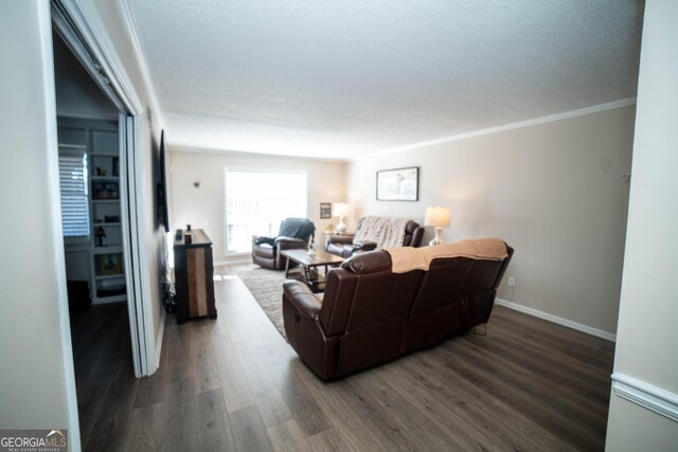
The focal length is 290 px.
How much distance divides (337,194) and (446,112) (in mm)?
4343

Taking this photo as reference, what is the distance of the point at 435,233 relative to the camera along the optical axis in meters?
4.60

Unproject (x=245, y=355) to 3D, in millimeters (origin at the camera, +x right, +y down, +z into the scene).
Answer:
(-860, 1186, 2619)

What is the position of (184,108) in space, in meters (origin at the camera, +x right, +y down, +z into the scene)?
(-1.78, -1.36, 3.30)

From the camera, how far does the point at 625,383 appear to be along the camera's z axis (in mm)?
1117

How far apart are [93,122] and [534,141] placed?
5585 millimetres

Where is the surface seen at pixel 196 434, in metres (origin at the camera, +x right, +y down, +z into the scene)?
(-0.86, 1.25, 1.71)

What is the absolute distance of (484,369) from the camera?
2436 millimetres

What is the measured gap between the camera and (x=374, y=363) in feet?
7.59

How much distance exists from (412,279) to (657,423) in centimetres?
131

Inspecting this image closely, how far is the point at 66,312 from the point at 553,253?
4.29 meters

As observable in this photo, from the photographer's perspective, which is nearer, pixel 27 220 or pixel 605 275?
pixel 27 220

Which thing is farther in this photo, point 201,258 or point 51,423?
point 201,258

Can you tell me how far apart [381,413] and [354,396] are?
24cm

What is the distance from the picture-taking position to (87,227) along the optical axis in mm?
3764

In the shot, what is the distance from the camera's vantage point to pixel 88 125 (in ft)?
12.0

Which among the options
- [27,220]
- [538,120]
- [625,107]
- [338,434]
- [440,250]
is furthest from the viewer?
[538,120]

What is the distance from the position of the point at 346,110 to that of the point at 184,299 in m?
2.84

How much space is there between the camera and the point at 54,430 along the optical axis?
0.81 meters

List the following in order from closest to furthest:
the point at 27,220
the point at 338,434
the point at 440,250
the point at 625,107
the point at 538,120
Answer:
1. the point at 27,220
2. the point at 338,434
3. the point at 440,250
4. the point at 625,107
5. the point at 538,120

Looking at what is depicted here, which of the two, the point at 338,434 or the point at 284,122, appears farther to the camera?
the point at 284,122

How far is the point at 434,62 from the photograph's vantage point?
84.1 inches

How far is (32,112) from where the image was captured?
71cm
